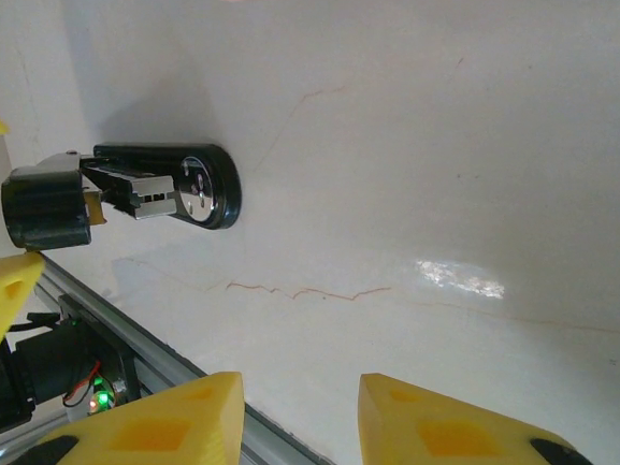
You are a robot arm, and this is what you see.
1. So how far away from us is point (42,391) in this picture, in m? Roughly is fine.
0.36 m.
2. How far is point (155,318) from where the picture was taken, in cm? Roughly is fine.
28 cm.
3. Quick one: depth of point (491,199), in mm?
101 mm.
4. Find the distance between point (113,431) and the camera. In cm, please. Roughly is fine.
6 cm.
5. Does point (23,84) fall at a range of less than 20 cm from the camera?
No.
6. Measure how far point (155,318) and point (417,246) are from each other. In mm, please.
221 mm.
